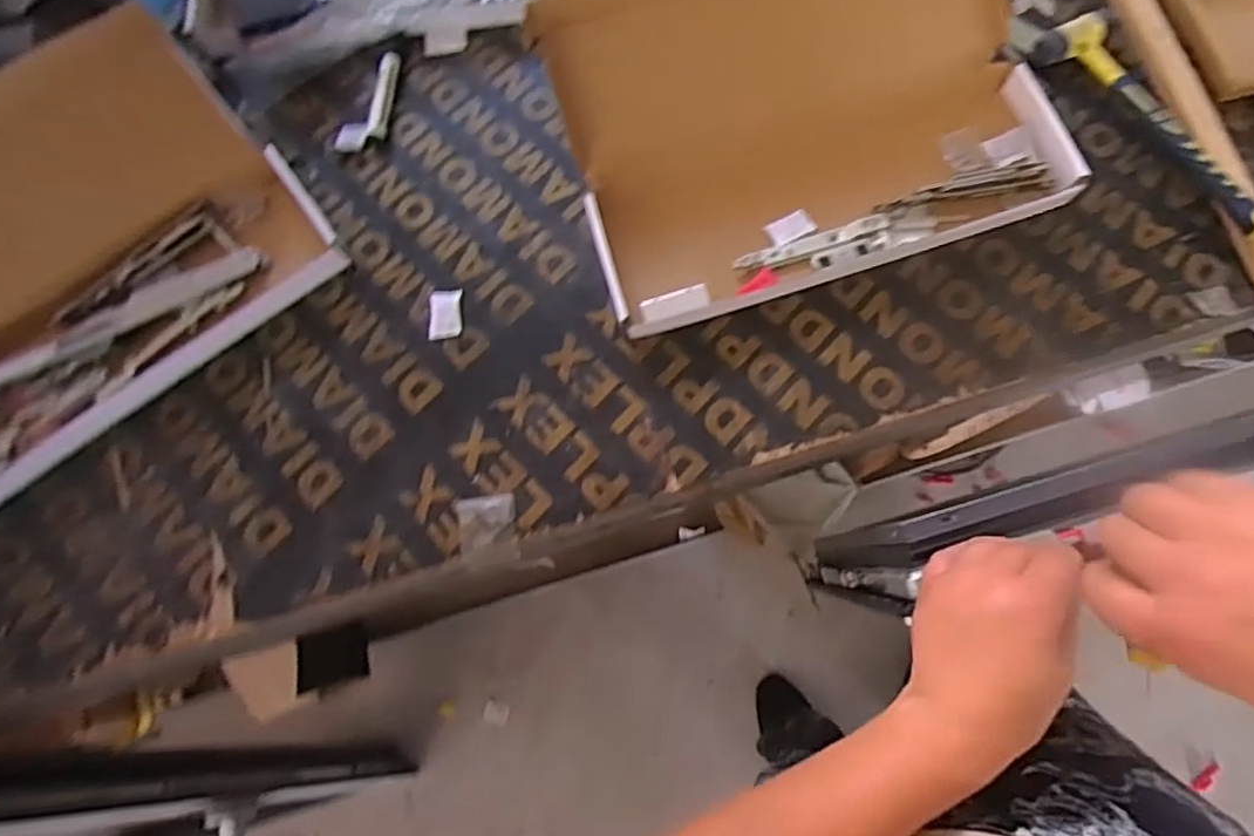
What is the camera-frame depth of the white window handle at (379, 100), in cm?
69.0
